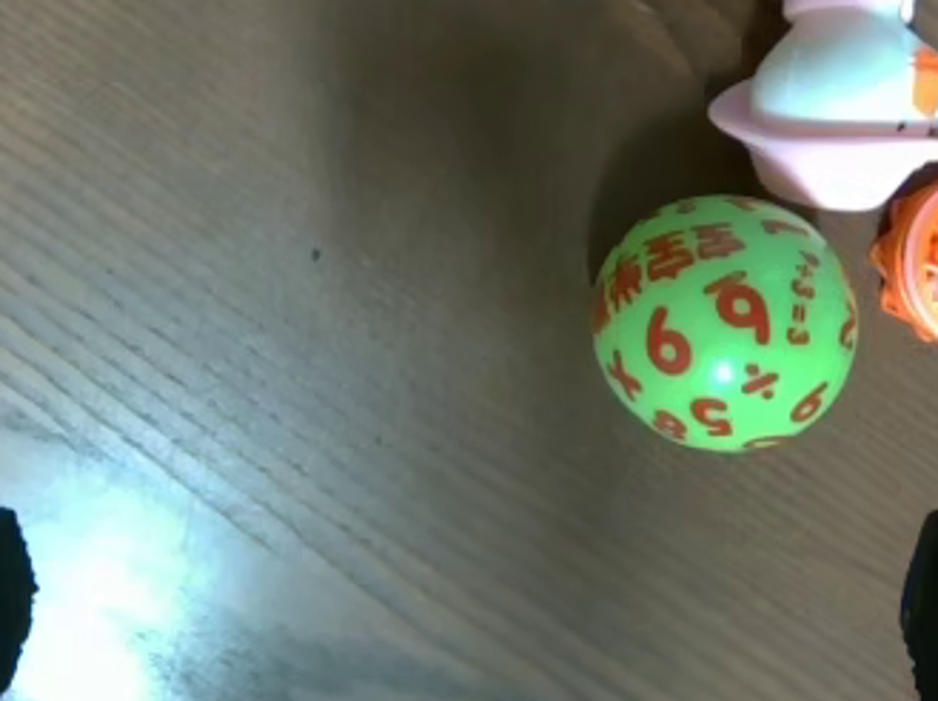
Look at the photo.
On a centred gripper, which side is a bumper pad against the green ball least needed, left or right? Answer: left
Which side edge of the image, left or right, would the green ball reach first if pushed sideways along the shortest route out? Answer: right
